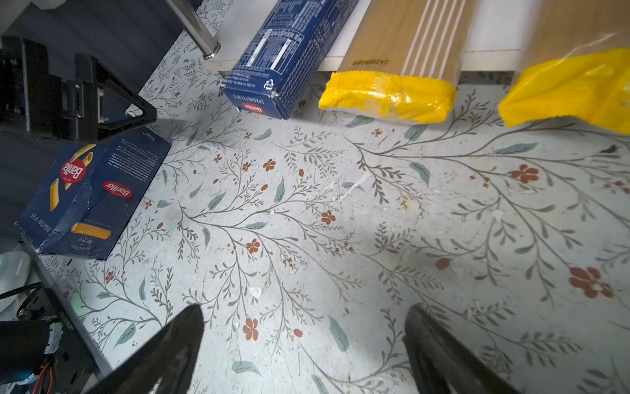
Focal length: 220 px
What is the current distance between the fingertips and the Barilla box at (75, 216)?
A: 8.2 inches B: 13.7 inches
=> B
